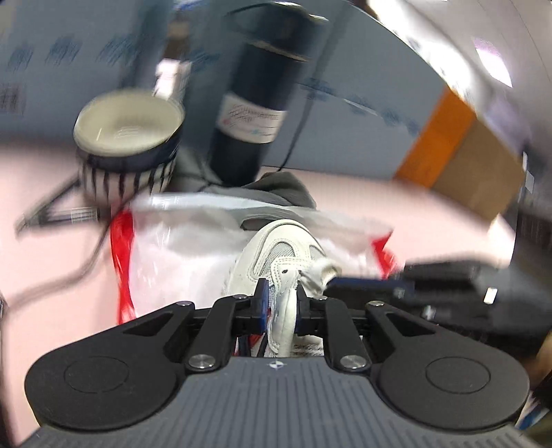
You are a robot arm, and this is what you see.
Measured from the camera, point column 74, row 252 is 17 cm away.
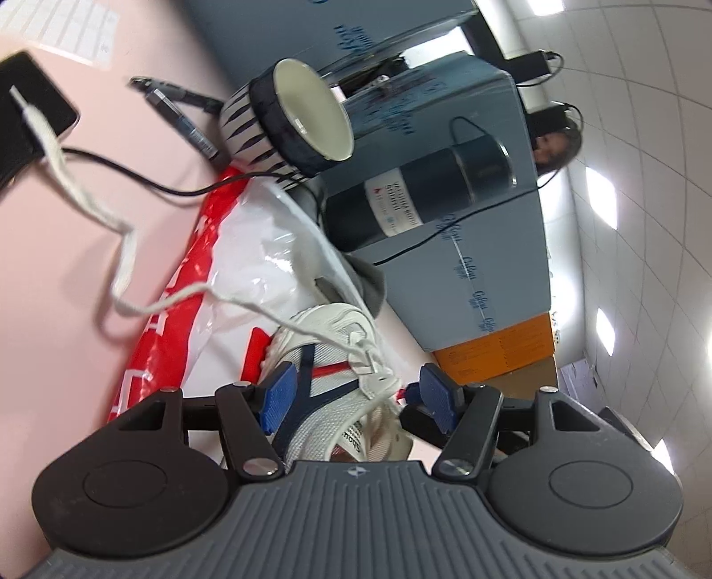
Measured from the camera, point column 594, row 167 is 287 cm away.
